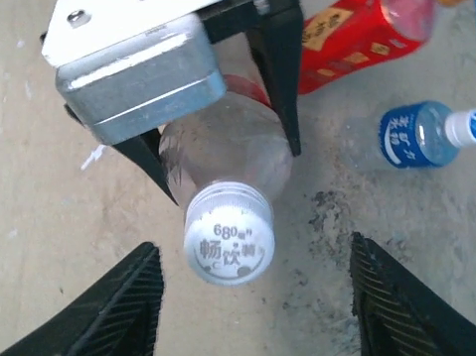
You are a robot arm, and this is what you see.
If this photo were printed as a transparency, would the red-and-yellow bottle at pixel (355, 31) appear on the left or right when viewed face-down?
Left
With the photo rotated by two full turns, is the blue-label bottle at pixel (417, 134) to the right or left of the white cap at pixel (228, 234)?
Right
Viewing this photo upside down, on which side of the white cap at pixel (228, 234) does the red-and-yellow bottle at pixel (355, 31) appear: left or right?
Left
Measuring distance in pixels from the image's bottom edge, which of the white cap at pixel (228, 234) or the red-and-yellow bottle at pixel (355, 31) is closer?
The white cap
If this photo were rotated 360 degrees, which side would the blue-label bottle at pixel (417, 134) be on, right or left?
Right
